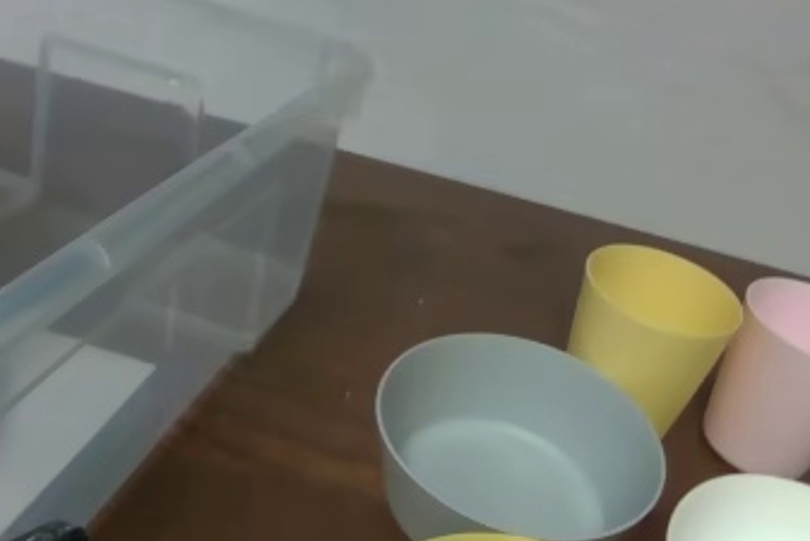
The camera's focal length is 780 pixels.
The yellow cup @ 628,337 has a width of 6.9cm.
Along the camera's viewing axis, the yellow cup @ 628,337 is 34.1cm out.
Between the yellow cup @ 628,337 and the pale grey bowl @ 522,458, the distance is 7.5cm.
